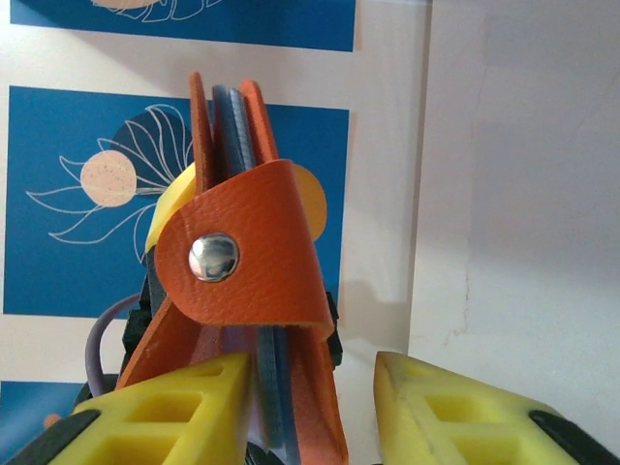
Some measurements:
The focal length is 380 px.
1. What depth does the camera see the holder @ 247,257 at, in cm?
7.2 cm from the camera.
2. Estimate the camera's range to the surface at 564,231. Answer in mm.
The surface at 564,231 sits about 319 mm away.
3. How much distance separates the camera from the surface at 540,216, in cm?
Roughly 35.1 cm from the viewpoint.
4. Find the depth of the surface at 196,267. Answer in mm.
Approximately 72 mm.
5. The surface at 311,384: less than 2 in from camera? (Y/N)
N
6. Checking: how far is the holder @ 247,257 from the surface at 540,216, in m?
Roughly 0.360 m in a straight line.
